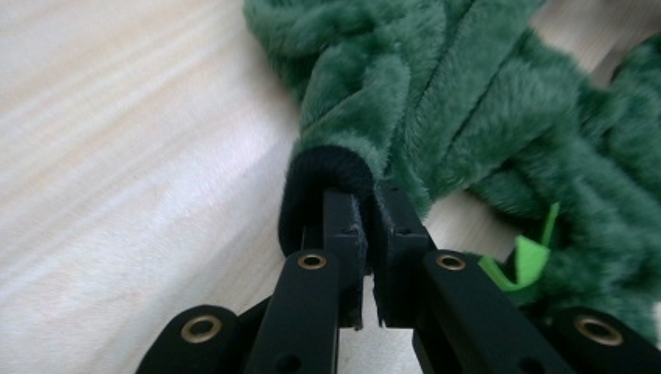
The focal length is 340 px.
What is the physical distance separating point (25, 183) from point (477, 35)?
171mm

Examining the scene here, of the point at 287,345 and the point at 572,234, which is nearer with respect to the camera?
the point at 287,345

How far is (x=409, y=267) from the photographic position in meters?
0.07

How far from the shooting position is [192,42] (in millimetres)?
146

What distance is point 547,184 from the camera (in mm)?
118

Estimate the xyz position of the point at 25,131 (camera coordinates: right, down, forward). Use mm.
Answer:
(-109, -20, 120)

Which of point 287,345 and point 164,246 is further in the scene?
point 164,246

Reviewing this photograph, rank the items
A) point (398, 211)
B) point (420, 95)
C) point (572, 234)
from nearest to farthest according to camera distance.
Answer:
point (398, 211), point (572, 234), point (420, 95)

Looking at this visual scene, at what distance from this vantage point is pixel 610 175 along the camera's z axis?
4.43 inches

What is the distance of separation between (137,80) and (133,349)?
0.10m

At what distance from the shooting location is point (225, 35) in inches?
5.94

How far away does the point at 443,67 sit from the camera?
133 mm

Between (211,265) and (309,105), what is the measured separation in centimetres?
6.4

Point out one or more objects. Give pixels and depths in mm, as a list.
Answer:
- bright green tag (527, 257): 106 mm

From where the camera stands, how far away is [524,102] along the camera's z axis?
0.13 metres

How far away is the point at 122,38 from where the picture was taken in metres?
0.14

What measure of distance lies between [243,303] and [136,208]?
5.0cm

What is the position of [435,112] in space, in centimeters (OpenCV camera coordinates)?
(3.7, -2.6, 11.9)
